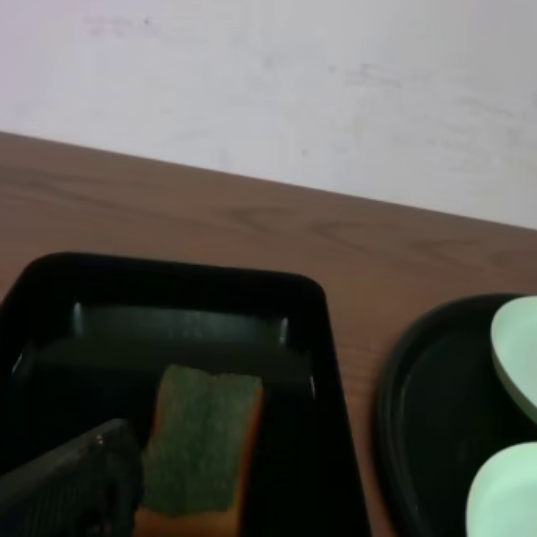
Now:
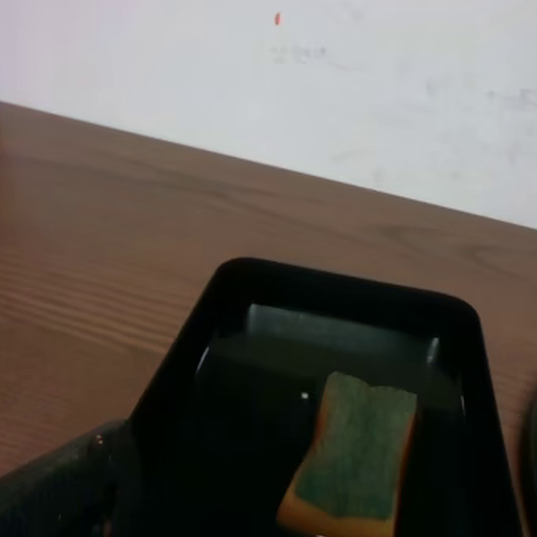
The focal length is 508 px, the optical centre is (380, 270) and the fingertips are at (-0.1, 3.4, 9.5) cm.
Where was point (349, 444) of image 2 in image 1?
[187, 438]
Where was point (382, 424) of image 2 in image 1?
[223, 412]
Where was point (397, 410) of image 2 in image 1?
[240, 396]
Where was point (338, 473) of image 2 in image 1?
[174, 470]
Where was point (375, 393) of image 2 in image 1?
[216, 381]
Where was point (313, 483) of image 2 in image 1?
[148, 485]
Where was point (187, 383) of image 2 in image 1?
out of view
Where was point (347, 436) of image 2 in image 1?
[185, 430]
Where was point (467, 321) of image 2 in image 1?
[314, 298]
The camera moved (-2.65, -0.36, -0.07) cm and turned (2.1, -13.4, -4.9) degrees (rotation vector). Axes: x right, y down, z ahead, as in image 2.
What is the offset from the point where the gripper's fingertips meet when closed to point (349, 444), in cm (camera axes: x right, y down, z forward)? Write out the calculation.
Match in image 1: (187, 438)
Lens distortion: small
Corrected for the turn = (187, 438) rotated by (-2.1, 13.4, 4.9) degrees = (299, 437)
Shift in x = 299 − 349 = -50 px
Pixels from centre = 299 − 380 = -81 px
Depth = (focal length × move right − pixels from centre × move ahead) / shift = (508 × (-2.65) − (-81) × (-0.07)) / (-50) = (-1346.2 − 5.67) / (-50) = -1351.87 / (-50) = 27.0 cm
Right of the camera = (x − centre x) × depth / focal length = (349 − 380) × 27.0 / 508 = -1.6 cm
Down from the camera = (y − centre y) × depth / focal length = (444 − 270) × 27.0 / 508 = 9.2 cm
From the fingertips = (right, down, depth) − fingertips = (-1.6, 9.2, 27.0) − (-0.1, 3.4, 9.5) = (-1.5, 5.8, 17.5) cm
Between the fingers? no
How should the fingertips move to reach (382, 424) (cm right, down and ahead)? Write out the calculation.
Match in image 1: (223, 412)
Lens distortion: small
Corrected for the turn = (223, 412) rotated by (-2.1, 13.4, 4.9) degrees = (334, 417)
Shift in x = 334 − 382 = -48 px
Pixels from centre = 334 − 380 = -46 px
Depth = (focal length × move right − pixels from centre × move ahead) / shift = (508 × (-2.65) − (-46) × (-0.07)) / (-48) = (-1346.2 − 3.22) / (-48) = -1349.42 / (-48) = 28.1 cm
Right of the camera = (x − centre x) × depth / focal length = (382 − 380) × 28.1 / 508 = 0.1 cm
Down from the camera = (y − centre y) × depth / focal length = (424 − 270) × 28.1 / 508 = 8.5 cm
From the fingertips = (right, down, depth) − fingertips = (0.1, 8.5, 28.1) − (-0.1, 3.4, 9.5) = (0.2, 5.1, 18.6) cm
Between the fingers? no
